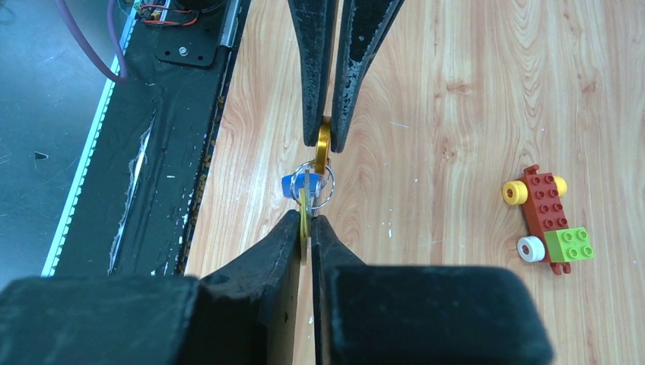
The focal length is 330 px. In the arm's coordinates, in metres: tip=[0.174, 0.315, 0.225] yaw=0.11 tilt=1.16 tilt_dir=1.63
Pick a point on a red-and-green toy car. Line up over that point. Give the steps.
Red-and-green toy car: pixel (548, 220)
Where the gripper would land: (306, 220)
Gap right in the image ~ 0.272 m
Gap up in the image ~ 0.030 m
Image right, in the arm's axes = (cos(yaw), sin(yaw)) = (cos(0.11), sin(0.11)) = (0.994, 0.110)
Image up, in the arm's axes = (-sin(yaw), cos(yaw)) = (-0.110, 0.994)
Move = gap right * image right + gap up * image up = 0.272 * (0.994, 0.110) + 0.030 * (-0.110, 0.994) = (0.267, 0.060) m
Target = tip + move = (0.174, 0.315) + (0.267, 0.060) = (0.441, 0.375) m
Distance to move = sqrt(0.267**2 + 0.060**2) = 0.274 m
Lined up before the move (within 0.02 m)? 0.274 >= 0.02, so no
